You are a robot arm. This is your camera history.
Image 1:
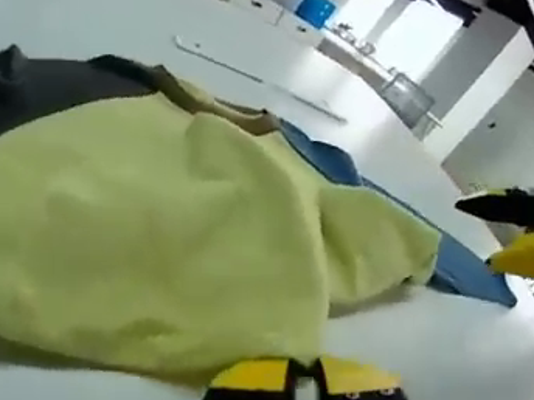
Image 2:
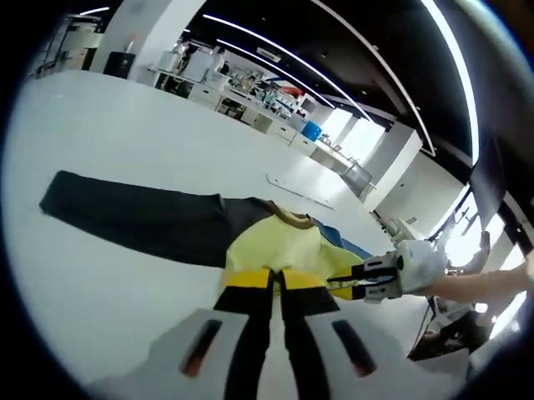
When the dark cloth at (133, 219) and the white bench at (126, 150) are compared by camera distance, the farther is the white bench.
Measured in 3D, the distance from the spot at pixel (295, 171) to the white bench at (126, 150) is 0.617 metres.
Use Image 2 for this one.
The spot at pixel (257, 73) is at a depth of 5.067 metres.
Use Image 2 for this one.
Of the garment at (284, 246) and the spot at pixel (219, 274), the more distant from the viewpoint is the garment at (284, 246).
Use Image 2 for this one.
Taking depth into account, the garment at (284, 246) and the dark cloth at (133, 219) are 0.257 metres apart.
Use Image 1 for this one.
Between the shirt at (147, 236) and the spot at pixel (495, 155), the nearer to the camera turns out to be the shirt at (147, 236).
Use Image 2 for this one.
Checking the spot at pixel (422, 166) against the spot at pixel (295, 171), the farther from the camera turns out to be the spot at pixel (422, 166).
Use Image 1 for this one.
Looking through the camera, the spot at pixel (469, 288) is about 0.319 metres away.
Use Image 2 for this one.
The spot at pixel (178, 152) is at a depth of 0.374 metres.
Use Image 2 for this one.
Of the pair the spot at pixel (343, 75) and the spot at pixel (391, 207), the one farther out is the spot at pixel (391, 207).
